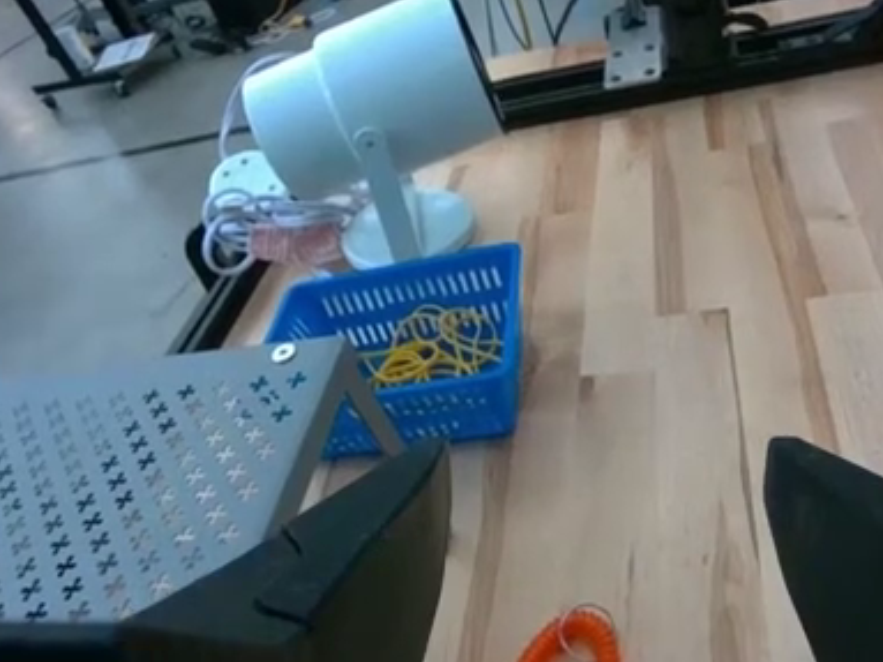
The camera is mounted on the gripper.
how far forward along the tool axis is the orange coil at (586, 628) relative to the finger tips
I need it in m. 0.154
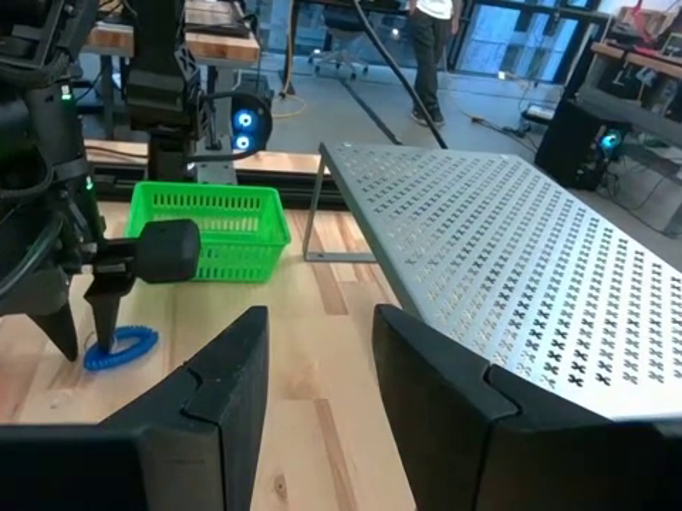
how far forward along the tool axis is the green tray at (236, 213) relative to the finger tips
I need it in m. 0.412
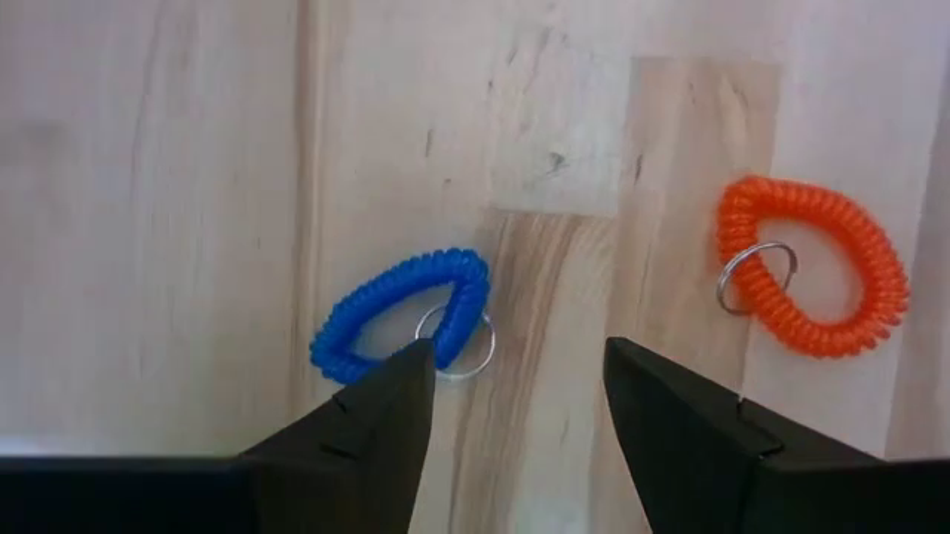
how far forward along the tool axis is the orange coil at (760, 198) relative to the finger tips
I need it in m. 0.034
